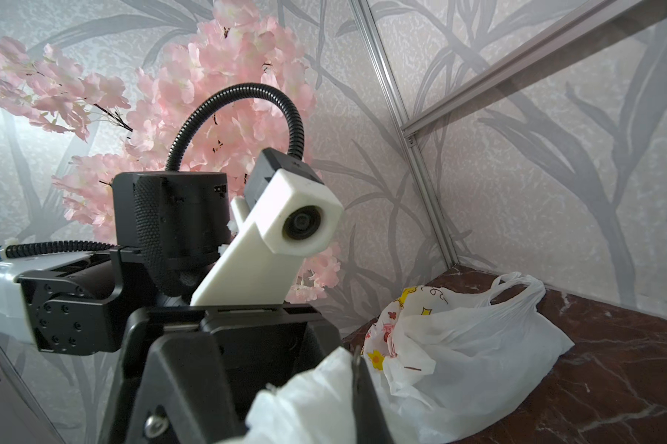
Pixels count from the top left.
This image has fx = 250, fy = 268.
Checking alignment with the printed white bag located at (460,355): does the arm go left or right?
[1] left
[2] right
[2] right
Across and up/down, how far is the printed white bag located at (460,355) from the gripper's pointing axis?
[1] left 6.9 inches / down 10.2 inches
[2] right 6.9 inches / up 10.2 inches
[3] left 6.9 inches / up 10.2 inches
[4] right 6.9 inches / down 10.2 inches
[4] right 6.9 inches / down 10.2 inches
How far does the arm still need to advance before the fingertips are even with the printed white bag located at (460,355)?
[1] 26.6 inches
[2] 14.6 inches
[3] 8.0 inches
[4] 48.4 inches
[3] 8.0 inches
